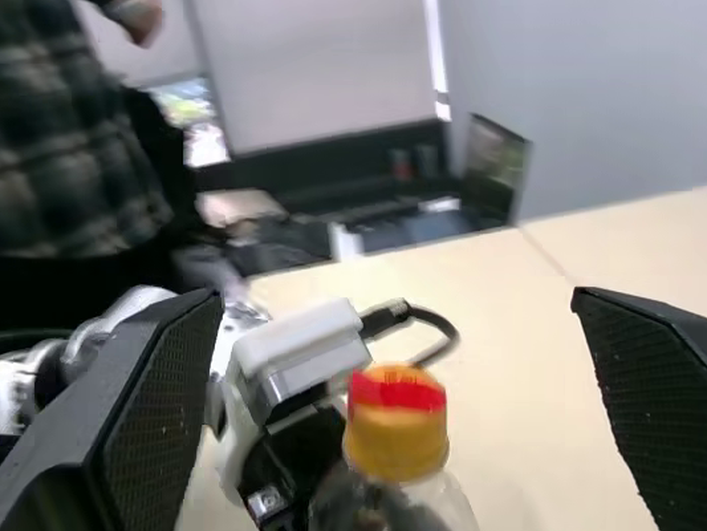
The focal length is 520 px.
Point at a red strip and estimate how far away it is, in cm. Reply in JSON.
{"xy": [362, 397], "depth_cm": 14.4}
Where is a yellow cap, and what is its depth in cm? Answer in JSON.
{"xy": [395, 434], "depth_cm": 14.0}
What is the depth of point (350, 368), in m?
0.189
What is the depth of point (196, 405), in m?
0.086
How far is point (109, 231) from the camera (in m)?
0.782
